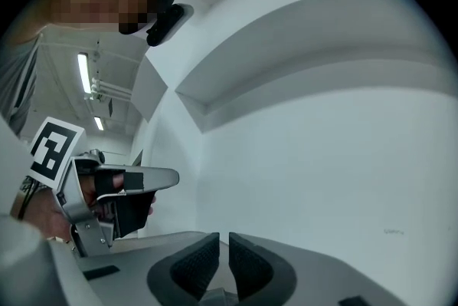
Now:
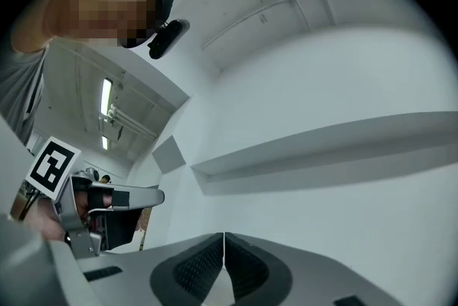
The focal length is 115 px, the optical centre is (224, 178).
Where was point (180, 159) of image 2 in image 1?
[160, 85]
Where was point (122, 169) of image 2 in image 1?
[123, 146]
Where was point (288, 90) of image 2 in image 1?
out of view
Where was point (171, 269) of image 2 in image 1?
on the gripper
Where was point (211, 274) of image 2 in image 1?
on the gripper
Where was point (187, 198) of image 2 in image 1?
[174, 136]
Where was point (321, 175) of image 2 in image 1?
out of view
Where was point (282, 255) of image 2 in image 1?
on the gripper
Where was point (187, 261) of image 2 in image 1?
on the gripper
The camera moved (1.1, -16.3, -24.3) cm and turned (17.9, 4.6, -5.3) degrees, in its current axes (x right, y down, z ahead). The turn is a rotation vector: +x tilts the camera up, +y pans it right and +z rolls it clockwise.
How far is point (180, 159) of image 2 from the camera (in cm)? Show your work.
Same point in image 1: (160, 85)
Lens distortion: too large to triangulate
Depth by eye ≈ 69.4 cm
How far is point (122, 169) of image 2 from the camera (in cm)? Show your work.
Same point in image 1: (123, 146)
Lens distortion: too large to triangulate
Depth by eye ≈ 405.9 cm
